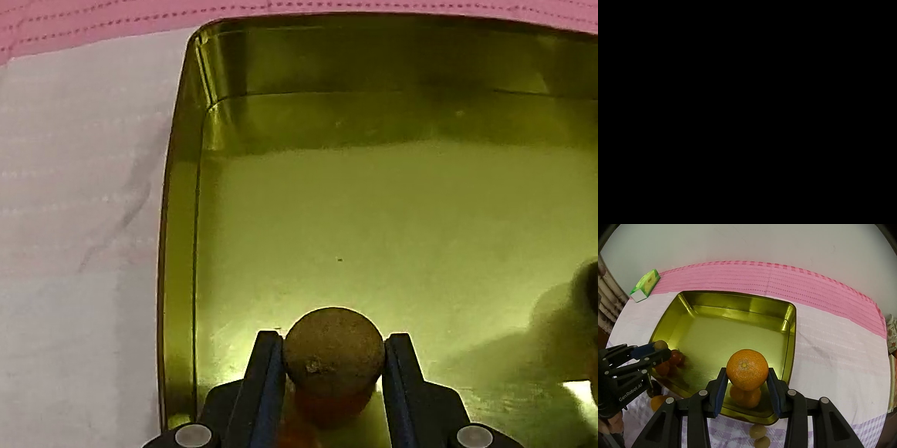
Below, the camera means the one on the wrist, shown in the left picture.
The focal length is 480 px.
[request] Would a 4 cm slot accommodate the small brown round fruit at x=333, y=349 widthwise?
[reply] Yep
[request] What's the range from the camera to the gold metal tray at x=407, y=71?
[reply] The gold metal tray at x=407, y=71 sits about 20.6 cm away.
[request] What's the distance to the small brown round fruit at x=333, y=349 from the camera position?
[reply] It's 11.1 cm away.
